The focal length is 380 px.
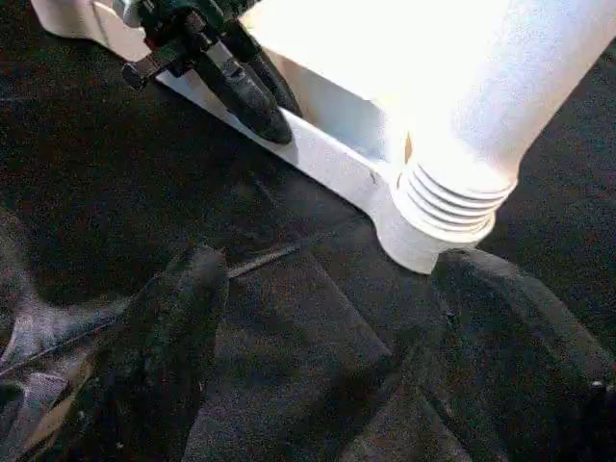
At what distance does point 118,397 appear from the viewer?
0.195 feet

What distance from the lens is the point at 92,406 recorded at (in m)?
0.056

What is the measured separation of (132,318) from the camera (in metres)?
0.074

